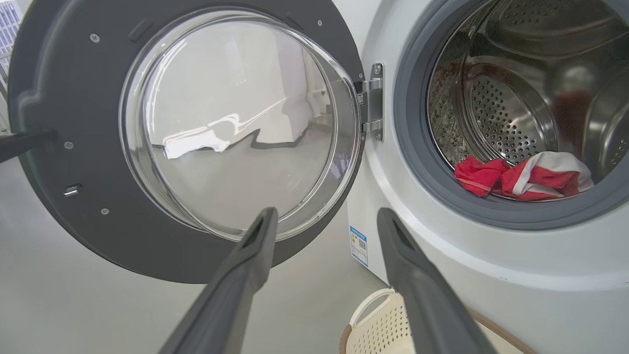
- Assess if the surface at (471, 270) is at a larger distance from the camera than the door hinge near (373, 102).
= nope
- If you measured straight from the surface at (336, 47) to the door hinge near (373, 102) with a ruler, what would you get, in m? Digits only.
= 0.118
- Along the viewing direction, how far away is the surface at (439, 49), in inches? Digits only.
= 15.5
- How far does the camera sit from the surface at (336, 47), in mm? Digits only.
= 399
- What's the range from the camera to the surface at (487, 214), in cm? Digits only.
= 36.3
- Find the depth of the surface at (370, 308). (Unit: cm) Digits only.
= 43.6
